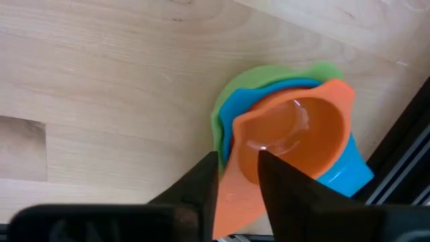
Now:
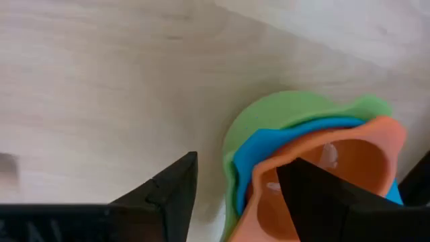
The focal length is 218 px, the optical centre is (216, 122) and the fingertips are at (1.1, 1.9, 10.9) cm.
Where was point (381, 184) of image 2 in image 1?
[340, 139]
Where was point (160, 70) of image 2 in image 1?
[164, 47]
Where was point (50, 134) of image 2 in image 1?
[71, 103]
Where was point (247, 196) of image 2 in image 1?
[231, 145]
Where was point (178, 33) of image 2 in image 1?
[181, 16]
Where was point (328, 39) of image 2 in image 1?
[303, 22]
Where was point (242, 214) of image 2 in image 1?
[227, 160]
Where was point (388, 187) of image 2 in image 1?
[345, 141]
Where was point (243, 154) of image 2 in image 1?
[226, 109]
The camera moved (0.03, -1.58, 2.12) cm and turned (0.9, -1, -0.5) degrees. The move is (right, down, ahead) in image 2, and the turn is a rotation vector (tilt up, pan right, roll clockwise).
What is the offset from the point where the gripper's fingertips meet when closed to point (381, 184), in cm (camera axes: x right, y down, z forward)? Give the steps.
Same point in image 1: (340, 139)
Lens distortion: small
Without the rotation = (340, 139) rotated by (-0.9, 1, 0.5) degrees = (345, 144)
Parallax in y = 144 − 184 = -40 px
Pixels from centre = 144 − 122 = 22 px
Depth = (focal length × move down − pixels from centre × move ahead) / parallax = (218 × (-1.58) − 22 × 2.12) / (-40) = (-344.44 − 46.64) / (-40) = -391.08 / (-40) = 9.8 cm
Right of the camera = (x − centre x) × depth / focal length = (381 − 216) × 9.8 / 218 = 7.4 cm
Down from the camera = (y − centre y) × depth / focal length = (184 − 122) × 9.8 / 218 = 2.8 cm
From the fingertips = (right, down, depth) − fingertips = (7.4, 2.8, 9.8) − (1.1, 1.9, 10.9) = (6.3, 0.9, -1.1) cm
Between the fingers? no
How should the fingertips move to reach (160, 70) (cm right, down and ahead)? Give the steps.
Same point in image 1: (164, 47)
Lens distortion: small
Without the rotation = (164, 47) rotated by (-0.9, 1, 0.5) degrees = (169, 51)
Parallax in y = 51 − 70 = -19 px
Pixels from centre = 51 − 122 = -71 px
Depth = (focal length × move down − pixels from centre × move ahead) / parallax = (218 × (-1.58) − (-71) × 2.12) / (-19) = (-344.44 − (-150.52)) / (-19) = -193.92 / (-19) = 10.2 cm
Right of the camera = (x − centre x) × depth / focal length = (160 − 216) × 10.2 / 218 = -2.6 cm
Down from the camera = (y − centre y) × depth / focal length = (70 − 122) × 10.2 / 218 = -2.4 cm
From the fingertips = (right, down, depth) − fingertips = (-2.6, -2.4, 10.2) − (1.1, 1.9, 10.9) = (-3.7, -4.3, -0.7) cm
Between the fingers? no
